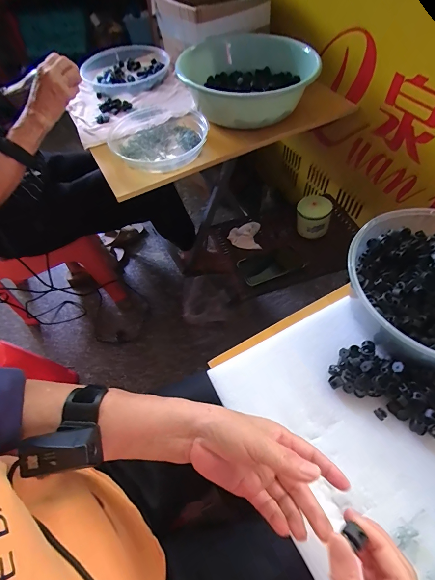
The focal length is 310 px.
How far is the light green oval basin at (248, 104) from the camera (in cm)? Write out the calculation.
Opposite edges: (175, 72), (320, 72)
Actual span ≈ 37.6 cm
Span in the image = 320 - 175 = 145 px
Distance = focal length · actual span / span in the image = 310 · 37.6 / 145 = 80.4 cm
